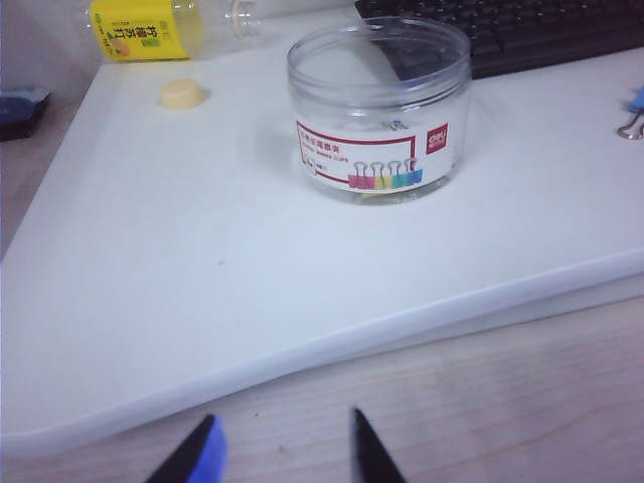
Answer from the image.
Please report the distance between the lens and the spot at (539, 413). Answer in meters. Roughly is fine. 0.22 m.
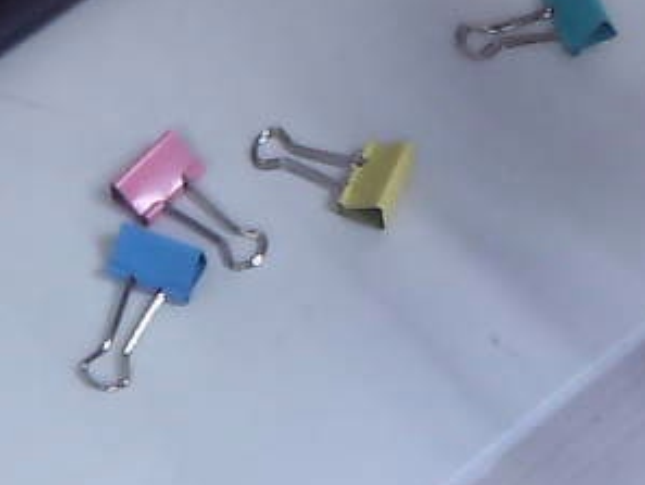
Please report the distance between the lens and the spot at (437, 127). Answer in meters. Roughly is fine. 0.32 m.
